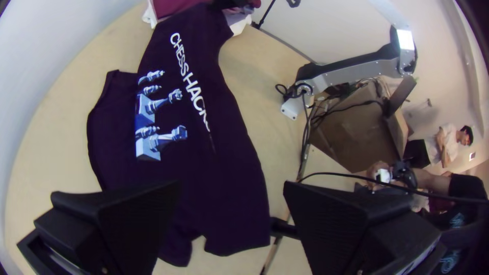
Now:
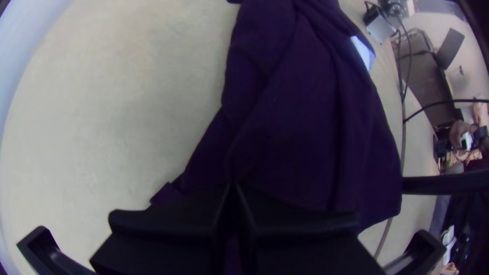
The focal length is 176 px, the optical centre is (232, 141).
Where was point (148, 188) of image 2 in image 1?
hidden
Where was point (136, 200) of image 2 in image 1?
hidden
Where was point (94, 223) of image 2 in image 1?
hidden
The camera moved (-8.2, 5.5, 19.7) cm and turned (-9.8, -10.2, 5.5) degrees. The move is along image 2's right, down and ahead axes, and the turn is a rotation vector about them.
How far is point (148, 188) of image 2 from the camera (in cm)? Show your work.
Same point in image 1: hidden, so can't triangulate
Depth by eye ≈ 15.1 cm
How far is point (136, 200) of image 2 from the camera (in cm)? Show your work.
Same point in image 1: hidden, so can't triangulate
Depth by eye ≈ 14.8 cm
